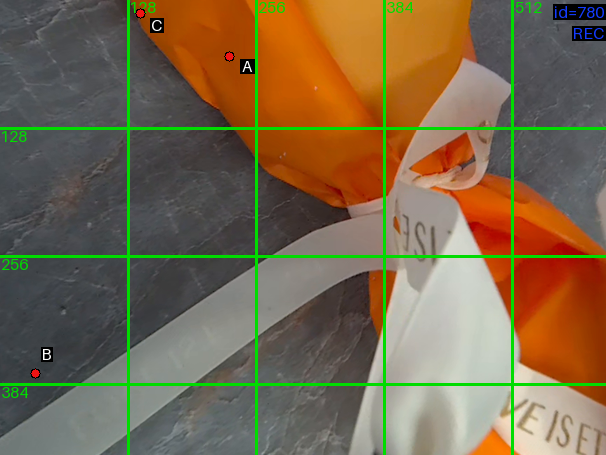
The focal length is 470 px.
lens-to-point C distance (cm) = 21.9
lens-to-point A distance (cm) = 20.3
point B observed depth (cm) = 21.4
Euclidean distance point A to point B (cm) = 13.7
